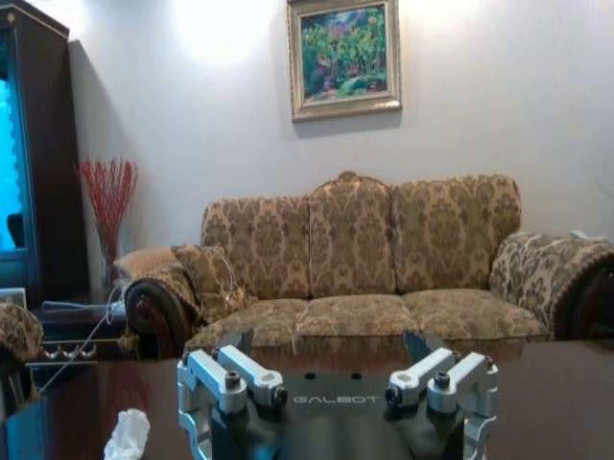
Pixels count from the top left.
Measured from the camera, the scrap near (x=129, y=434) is 0.58 m away.
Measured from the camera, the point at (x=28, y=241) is 2.16 m away.
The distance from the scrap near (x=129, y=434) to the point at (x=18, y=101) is 2.43 m.
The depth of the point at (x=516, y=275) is 1.52 m.
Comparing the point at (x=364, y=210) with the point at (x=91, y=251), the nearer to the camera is the point at (x=364, y=210).
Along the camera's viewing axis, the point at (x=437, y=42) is 2.12 m out.
